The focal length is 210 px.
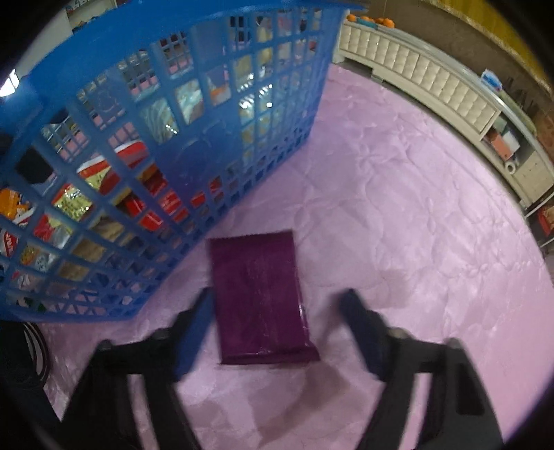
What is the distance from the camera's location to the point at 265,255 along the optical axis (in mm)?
123

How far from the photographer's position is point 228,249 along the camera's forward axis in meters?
0.125

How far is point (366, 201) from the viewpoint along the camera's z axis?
0.145 metres

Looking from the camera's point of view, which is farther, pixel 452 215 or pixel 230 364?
pixel 452 215

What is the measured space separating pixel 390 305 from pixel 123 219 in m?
0.149

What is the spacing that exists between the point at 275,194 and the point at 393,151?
0.402 ft

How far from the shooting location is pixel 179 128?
0.209ft

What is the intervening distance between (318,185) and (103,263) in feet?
0.468

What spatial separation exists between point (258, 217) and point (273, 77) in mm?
88

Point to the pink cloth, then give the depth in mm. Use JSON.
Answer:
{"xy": [415, 225], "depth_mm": 138}

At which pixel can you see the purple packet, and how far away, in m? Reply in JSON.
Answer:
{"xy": [259, 294], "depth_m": 0.114}

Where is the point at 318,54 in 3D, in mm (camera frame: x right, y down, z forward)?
(23, -106, 89)

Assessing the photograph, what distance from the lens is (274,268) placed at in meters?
0.120

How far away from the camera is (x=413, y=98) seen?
0.927 m

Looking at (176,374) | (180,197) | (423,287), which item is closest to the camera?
(176,374)

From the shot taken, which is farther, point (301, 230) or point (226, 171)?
point (301, 230)

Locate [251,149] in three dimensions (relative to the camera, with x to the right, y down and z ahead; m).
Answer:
(-0.016, -0.049, 0.114)

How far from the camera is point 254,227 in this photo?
0.136 meters

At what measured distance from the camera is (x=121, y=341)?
10.2 centimetres
